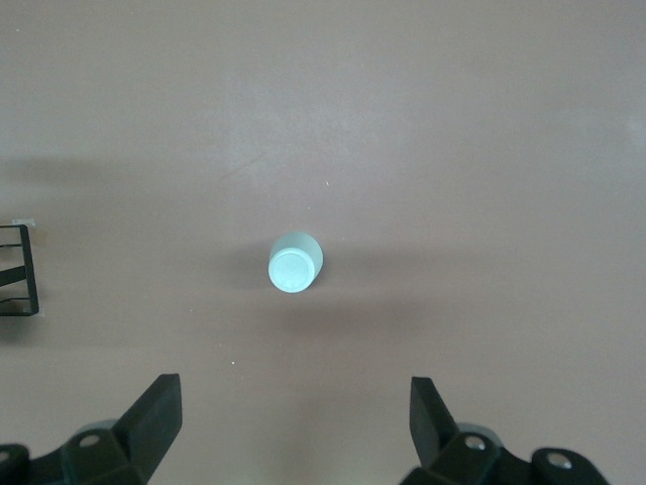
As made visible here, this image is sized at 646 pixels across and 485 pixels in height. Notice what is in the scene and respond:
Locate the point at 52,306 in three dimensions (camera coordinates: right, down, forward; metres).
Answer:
(-0.399, 0.092, 0.567)

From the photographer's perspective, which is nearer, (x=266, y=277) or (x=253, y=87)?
(x=253, y=87)

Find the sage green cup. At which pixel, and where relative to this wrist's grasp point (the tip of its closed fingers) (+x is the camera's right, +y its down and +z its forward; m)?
(295,263), offset (-0.026, -0.037, 0.309)

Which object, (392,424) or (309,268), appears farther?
(392,424)

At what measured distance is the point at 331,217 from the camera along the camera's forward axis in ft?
1.795

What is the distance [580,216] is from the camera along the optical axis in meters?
0.547

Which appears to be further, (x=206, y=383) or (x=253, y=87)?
(x=206, y=383)

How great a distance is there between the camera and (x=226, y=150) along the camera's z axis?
53.2 cm

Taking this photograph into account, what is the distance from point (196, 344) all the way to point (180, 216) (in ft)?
0.620

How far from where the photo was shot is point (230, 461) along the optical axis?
0.607m

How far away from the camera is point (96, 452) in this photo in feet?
0.350

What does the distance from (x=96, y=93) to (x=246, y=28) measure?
0.220 metres

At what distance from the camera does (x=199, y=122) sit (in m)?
0.526

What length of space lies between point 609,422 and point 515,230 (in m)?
0.342

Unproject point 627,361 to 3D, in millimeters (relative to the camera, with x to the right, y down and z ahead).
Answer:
(453, 176, 581)

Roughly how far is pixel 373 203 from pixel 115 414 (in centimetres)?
50.6

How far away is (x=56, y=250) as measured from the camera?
554mm

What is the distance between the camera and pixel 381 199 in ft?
1.782
